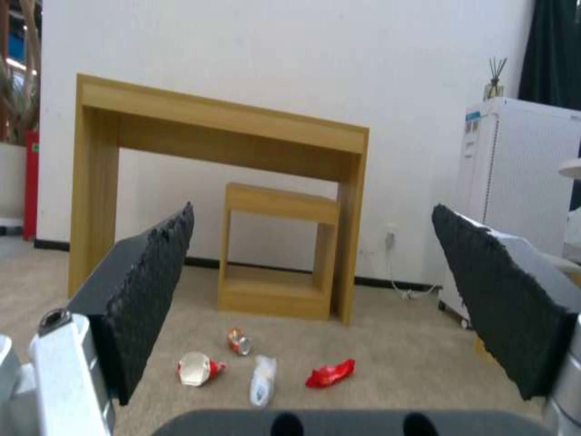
(1) Can you tell how much farther the camera is from point column 295, row 78 than from point column 464, row 361, in meters?
Solution: about 0.64 m
(2) Could you work out the distance between point column 295, row 78 and point column 201, row 324, in meters?
Solution: about 1.34 m
(3) Give the depth of point column 410, row 103 relative to the camera. I need it in meters.
Solution: about 2.11 m
(4) How far is point column 464, row 361 located from point column 509, row 184, in meters?
Solution: about 0.80 m
(5) How long would a straight line from point column 463, row 34 to point column 410, row 103 be, in meters?
Solution: about 0.56 m
(6) Please report the distance between the lens and point column 463, row 34. I need it in meters.
Solution: about 2.12 m
